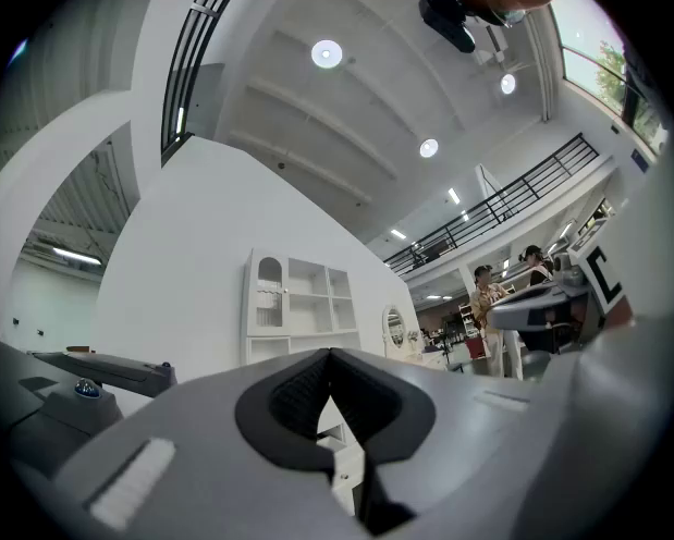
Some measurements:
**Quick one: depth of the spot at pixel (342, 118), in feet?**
12.0 ft

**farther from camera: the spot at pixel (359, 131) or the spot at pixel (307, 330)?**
the spot at pixel (359, 131)

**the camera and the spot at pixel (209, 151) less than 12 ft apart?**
yes

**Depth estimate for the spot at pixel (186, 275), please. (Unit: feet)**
3.2 ft

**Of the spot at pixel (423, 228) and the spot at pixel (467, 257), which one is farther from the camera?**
the spot at pixel (423, 228)

